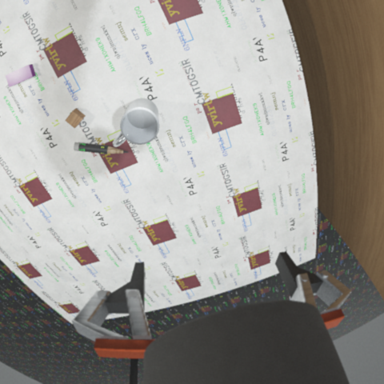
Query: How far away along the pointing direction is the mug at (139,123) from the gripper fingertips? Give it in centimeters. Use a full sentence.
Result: The fingertips would come level with the mug at (139,123) after a forward move of 38 centimeters.
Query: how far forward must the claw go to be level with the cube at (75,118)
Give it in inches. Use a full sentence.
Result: The gripper's remaining advance to be level with the cube at (75,118) is 14 inches.
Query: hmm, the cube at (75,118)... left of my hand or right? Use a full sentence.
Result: With respect to the fingers, the cube at (75,118) is located on the left.
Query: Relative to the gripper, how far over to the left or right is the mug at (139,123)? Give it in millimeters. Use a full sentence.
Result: I need to move sideways to line up with the mug at (139,123), and the move is 63 millimeters left.
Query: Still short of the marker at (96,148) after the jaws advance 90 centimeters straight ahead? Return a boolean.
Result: false
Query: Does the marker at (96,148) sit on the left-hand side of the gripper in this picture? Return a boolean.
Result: true
